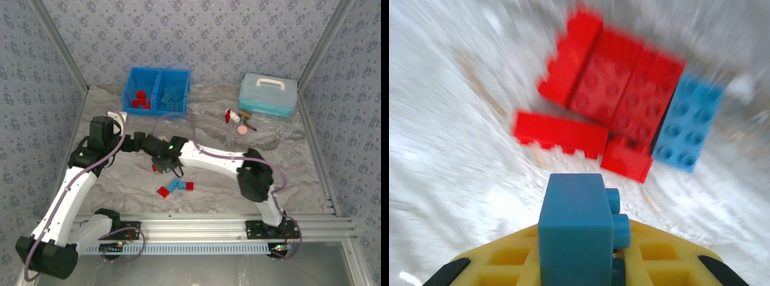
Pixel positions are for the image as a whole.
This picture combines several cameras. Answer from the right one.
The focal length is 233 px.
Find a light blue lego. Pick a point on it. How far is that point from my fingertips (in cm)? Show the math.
Where the fingertips would meet: at (582, 231), depth: about 9.3 cm
Light blue lego: at (687, 128), depth: about 16.1 cm
Forward = object depth - fingertip depth = 16.1 - 9.3 = 6.8 cm
Right of the fingertips: about 7.3 cm
Down from the fingertips: about -4.6 cm
Straight-line distance = sqrt(forward^2 + right^2 + down^2) = sqrt(6.8^2 + 7.3^2 + (-4.6)^2) = 11.0 cm
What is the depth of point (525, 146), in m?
0.19
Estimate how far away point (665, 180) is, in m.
0.18
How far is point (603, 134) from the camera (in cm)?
15.4
